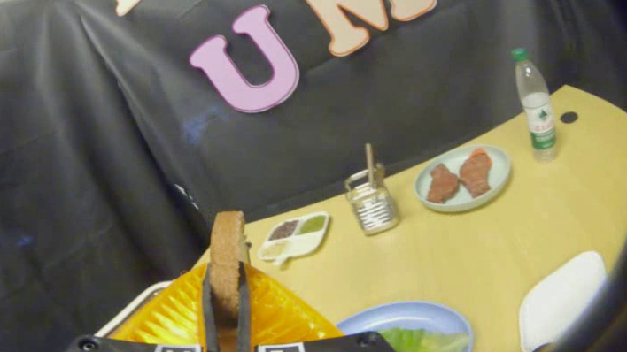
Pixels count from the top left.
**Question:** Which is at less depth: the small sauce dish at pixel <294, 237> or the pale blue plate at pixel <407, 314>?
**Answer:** pale blue plate

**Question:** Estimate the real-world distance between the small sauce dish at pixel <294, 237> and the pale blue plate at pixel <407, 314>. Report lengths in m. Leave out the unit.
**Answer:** 0.394

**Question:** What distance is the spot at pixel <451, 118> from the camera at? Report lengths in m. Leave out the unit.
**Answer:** 0.808

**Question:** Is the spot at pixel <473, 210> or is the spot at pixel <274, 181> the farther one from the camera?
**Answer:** spot at pixel <274, 181>

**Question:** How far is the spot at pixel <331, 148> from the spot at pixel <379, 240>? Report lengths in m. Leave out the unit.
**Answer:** 0.442

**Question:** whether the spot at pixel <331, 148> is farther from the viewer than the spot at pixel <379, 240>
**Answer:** yes

